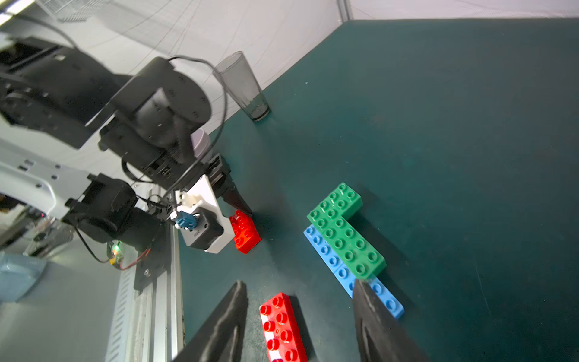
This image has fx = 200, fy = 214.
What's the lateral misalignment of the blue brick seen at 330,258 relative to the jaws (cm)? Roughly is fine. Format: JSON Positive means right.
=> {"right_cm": 4}
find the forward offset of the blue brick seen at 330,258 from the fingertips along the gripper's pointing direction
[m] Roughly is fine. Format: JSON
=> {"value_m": 0.11}
